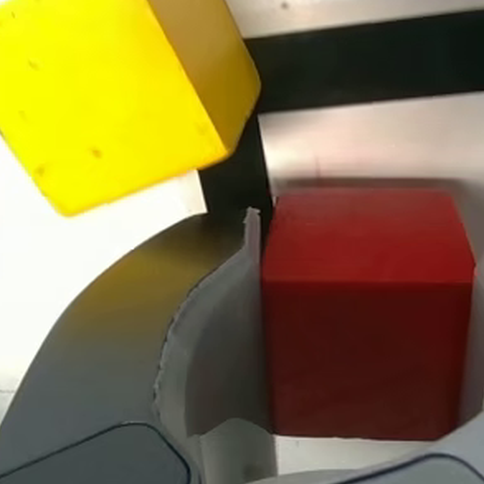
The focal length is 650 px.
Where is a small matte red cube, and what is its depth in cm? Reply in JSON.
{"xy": [367, 266], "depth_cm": 11.7}
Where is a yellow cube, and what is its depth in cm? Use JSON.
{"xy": [113, 76], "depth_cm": 11.4}
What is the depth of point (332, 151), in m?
0.157
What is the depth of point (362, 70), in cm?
14.5
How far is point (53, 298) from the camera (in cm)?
20.0
